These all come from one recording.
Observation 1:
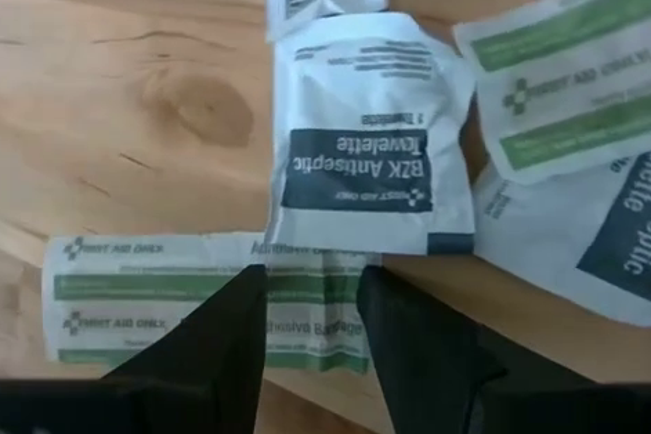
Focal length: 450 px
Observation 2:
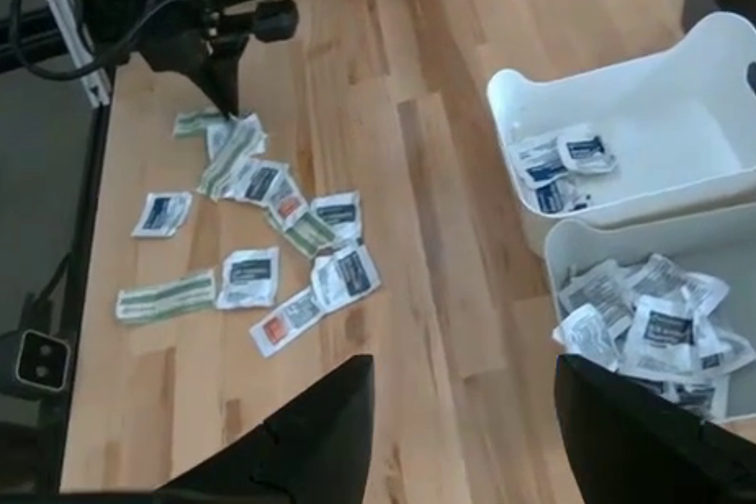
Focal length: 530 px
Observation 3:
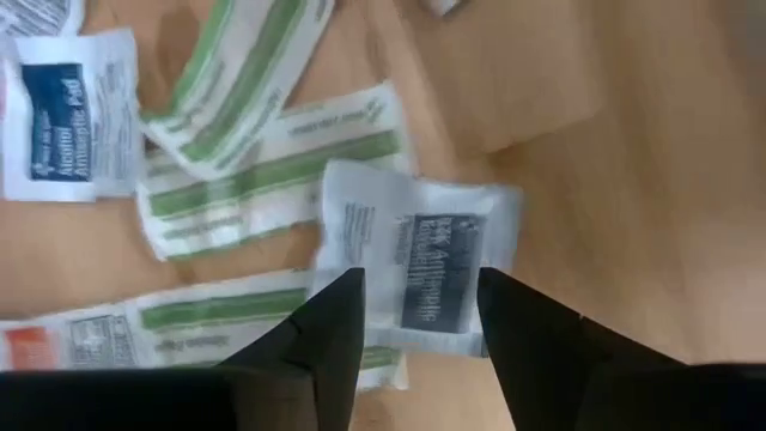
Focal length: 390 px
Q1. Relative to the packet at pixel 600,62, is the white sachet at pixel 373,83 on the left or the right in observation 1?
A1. left

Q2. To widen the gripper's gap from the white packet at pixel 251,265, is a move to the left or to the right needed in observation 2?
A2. right

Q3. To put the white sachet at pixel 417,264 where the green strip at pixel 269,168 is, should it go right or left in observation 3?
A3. left

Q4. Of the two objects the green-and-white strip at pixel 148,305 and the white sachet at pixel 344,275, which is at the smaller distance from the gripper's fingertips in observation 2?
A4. white sachet

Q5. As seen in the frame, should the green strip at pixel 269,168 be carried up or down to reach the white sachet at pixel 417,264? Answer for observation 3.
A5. down

